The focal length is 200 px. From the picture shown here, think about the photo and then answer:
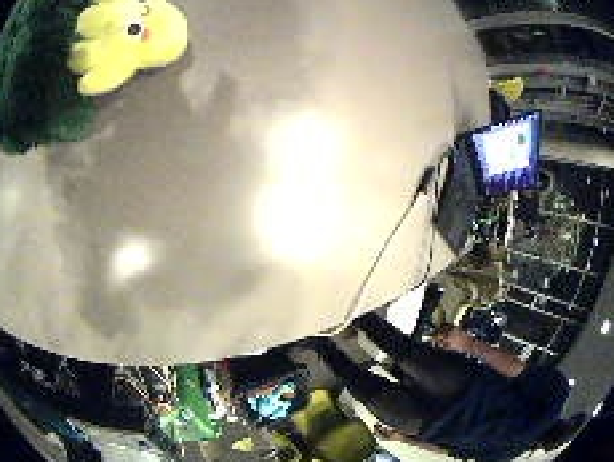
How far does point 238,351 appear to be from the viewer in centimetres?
22.8

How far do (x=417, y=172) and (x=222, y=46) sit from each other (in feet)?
1.146

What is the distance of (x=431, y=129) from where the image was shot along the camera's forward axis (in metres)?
0.324

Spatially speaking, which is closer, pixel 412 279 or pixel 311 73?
pixel 311 73

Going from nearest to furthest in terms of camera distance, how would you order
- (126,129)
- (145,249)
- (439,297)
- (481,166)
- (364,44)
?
(126,129) → (145,249) → (364,44) → (481,166) → (439,297)

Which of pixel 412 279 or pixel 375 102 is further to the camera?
pixel 412 279

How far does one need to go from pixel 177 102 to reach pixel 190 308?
7.45 inches

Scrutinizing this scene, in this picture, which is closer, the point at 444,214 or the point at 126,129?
the point at 126,129

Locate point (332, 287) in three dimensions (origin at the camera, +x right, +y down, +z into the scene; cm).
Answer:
(3.5, 7.9, 28.1)

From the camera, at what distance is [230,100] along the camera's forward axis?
141mm

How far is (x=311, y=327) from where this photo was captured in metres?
0.285

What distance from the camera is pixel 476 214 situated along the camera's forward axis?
63.1 centimetres

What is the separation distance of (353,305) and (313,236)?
0.161 meters

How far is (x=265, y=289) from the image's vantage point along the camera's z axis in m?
0.221

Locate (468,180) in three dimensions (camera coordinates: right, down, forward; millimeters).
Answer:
(473, -127, 477)

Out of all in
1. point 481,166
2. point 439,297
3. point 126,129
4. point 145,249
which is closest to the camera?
point 126,129

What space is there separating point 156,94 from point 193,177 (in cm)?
7.6

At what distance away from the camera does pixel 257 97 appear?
15.2cm

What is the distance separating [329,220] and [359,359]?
2.176 meters

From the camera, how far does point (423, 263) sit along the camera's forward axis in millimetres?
445

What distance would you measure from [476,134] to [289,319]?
57.3cm

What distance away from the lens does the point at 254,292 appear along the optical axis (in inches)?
8.45

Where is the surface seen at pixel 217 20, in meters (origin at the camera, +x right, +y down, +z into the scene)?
(-0.080, -0.182, 0.105)
